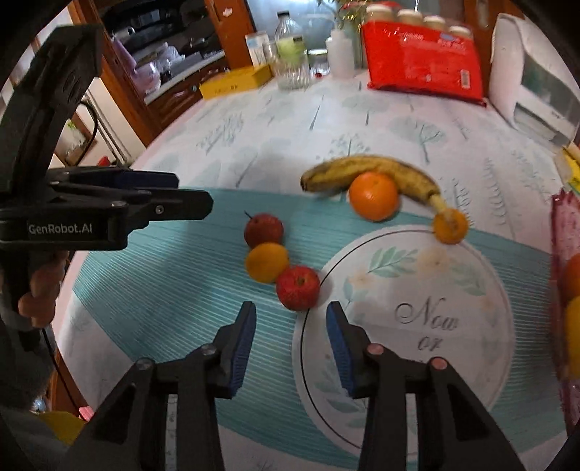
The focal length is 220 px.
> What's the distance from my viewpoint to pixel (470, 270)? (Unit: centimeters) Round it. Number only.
15
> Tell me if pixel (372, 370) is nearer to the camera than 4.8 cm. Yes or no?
No.
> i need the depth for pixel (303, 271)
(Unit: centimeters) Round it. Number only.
15
